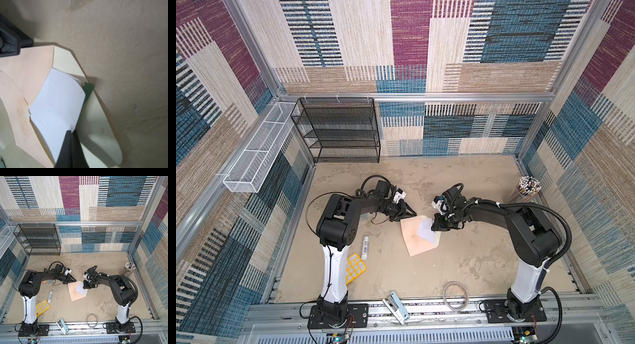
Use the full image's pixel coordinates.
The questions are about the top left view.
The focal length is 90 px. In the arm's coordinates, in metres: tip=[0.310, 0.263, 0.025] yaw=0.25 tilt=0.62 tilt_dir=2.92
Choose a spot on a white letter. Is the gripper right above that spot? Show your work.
White letter: pixel (57, 104)
Going straight down, the gripper lands at: (73, 133)
Error right in the image ~ -0.017 m
Error up in the image ~ 0.027 m
Image right, in the arm's axes = (cos(yaw), sin(yaw)) = (cos(0.25), sin(0.25)) = (0.969, 0.247)
Image up, in the arm's axes = (-sin(yaw), cos(yaw)) = (-0.247, 0.969)
Move = error right * image right + error up * image up = -0.017 * (0.969, 0.247) + 0.027 * (-0.247, 0.969) = (-0.023, 0.022) m
Goal = tip + move = (0.310, 0.263) + (-0.023, 0.022) = (0.287, 0.285) m
Distance to move = sqrt((-0.023)**2 + 0.022**2) = 0.032 m
Lined up (within 0.02 m)? 0.032 >= 0.02, so no
